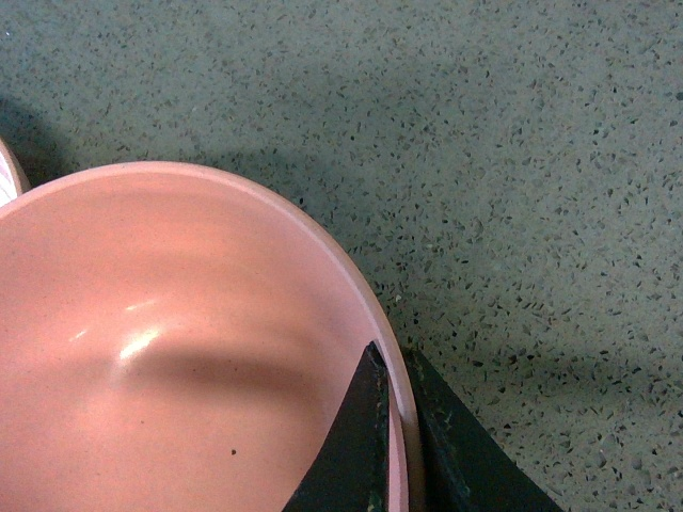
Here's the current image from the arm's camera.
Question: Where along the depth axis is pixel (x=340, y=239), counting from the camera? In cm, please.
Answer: ~16.3 cm

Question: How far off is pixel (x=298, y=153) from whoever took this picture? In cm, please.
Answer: ~17.7 cm

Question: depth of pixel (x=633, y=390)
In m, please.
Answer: ~0.131 m

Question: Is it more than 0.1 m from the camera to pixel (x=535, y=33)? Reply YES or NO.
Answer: YES

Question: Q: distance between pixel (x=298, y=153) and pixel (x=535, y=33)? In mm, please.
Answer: ~109 mm

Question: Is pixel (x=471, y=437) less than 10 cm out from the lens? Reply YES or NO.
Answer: YES

